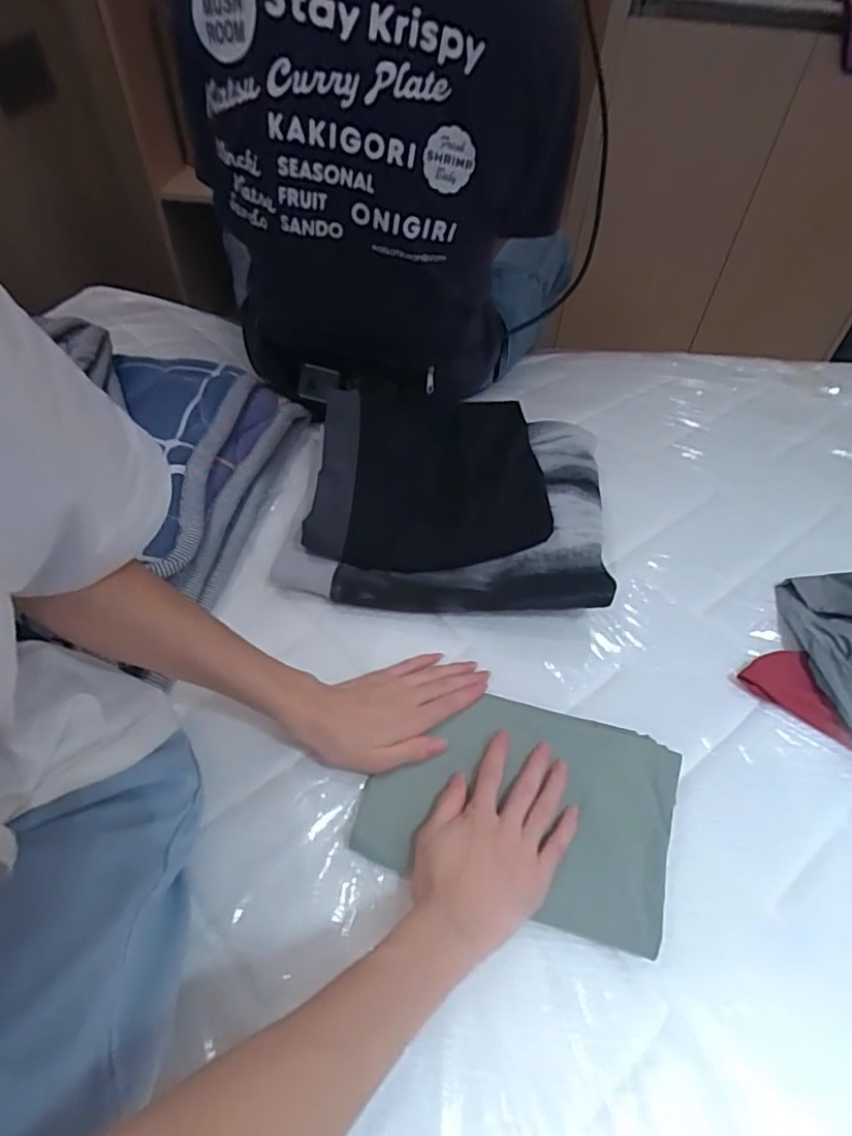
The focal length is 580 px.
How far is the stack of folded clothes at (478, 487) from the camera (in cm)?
64.8
